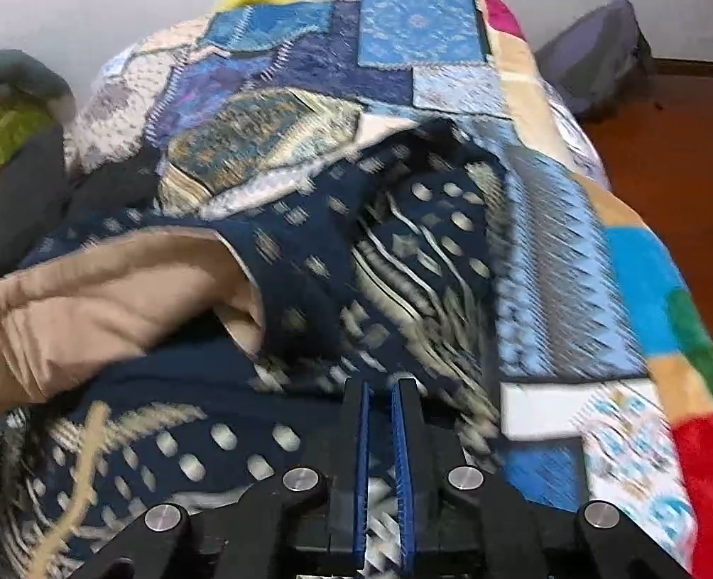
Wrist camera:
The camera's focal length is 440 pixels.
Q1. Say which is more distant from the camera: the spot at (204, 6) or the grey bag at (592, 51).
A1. The spot at (204, 6), by depth.

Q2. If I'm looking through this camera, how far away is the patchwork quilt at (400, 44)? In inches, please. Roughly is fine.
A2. 24 inches.

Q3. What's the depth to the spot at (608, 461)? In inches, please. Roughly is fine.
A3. Maybe 6 inches.

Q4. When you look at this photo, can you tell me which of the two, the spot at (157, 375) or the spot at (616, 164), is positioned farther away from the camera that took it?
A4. The more distant is the spot at (616, 164).

